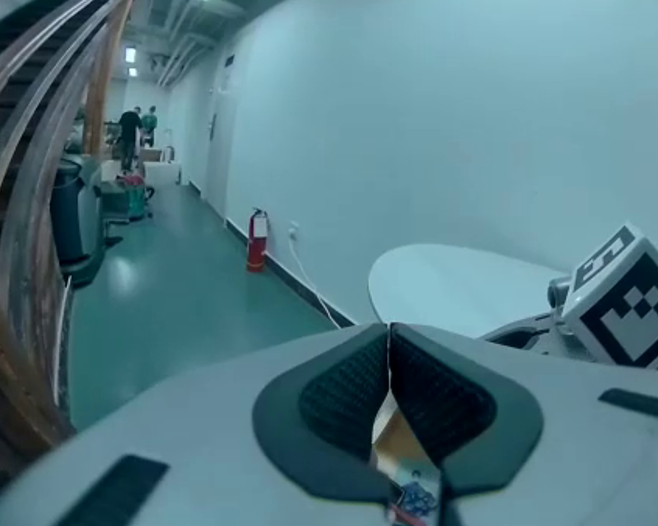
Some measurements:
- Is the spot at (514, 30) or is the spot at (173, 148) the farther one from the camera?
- The spot at (173, 148)
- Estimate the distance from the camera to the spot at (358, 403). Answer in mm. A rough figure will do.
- 90 millimeters
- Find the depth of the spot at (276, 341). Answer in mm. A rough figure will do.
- 1336 millimeters
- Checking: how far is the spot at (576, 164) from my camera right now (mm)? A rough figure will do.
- 431 millimeters
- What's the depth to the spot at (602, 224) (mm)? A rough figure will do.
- 419 millimeters
